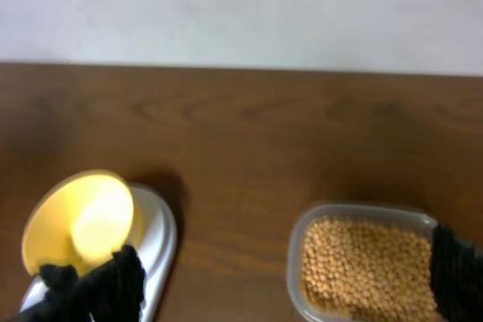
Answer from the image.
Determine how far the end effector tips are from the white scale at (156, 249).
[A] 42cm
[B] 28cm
B
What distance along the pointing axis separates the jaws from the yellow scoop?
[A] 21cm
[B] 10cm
A
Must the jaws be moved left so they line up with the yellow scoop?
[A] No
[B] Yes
B
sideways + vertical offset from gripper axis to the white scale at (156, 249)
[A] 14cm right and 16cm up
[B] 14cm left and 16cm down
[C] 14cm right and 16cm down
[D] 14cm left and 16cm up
B
